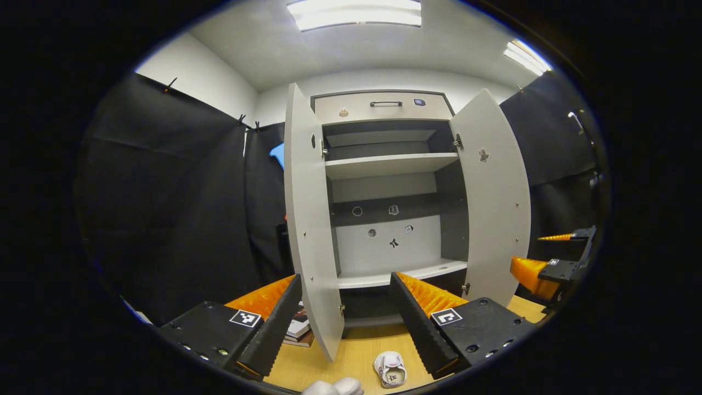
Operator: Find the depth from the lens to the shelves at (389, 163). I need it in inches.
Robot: 23 inches
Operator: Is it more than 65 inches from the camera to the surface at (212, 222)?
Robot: no
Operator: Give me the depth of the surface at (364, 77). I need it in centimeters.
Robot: 159 centimeters
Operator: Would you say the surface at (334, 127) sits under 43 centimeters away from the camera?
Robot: no
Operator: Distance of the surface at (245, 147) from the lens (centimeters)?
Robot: 100 centimeters
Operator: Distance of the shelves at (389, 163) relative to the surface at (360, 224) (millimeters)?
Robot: 301 millimeters
